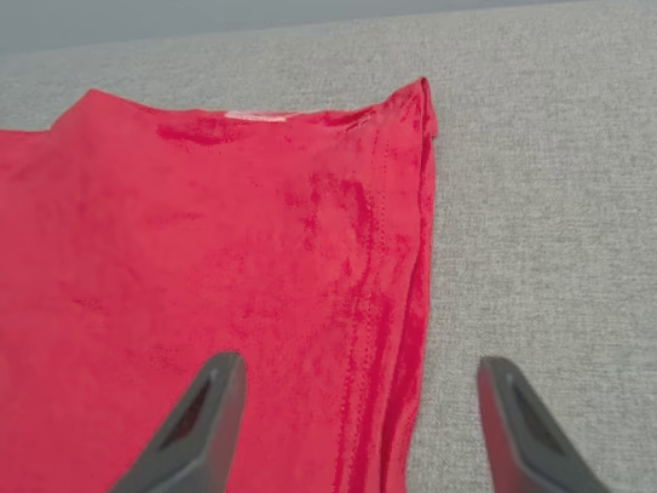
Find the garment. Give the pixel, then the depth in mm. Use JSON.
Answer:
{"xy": [111, 247], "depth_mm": 226}

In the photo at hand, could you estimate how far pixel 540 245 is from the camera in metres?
0.202

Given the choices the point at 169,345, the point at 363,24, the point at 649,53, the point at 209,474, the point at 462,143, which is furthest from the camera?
the point at 363,24

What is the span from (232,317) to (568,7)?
245 mm

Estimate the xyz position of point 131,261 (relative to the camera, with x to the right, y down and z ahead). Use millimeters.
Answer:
(-72, 6, 220)

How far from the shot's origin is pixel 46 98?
0.336m

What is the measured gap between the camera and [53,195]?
10.02 inches

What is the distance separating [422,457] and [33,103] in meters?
0.289

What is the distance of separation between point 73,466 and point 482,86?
222 mm

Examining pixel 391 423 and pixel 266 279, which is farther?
pixel 266 279

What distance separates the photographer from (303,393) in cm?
17.7

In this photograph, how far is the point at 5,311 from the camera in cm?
22.1

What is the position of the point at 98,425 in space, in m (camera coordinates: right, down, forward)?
(-0.072, 0.056, 0.182)

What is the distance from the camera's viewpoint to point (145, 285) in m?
0.213

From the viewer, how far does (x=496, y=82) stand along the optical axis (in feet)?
0.890

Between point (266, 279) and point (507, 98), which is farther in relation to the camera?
point (507, 98)

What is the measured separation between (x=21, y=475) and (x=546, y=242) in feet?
0.607

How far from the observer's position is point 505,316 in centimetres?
18.5
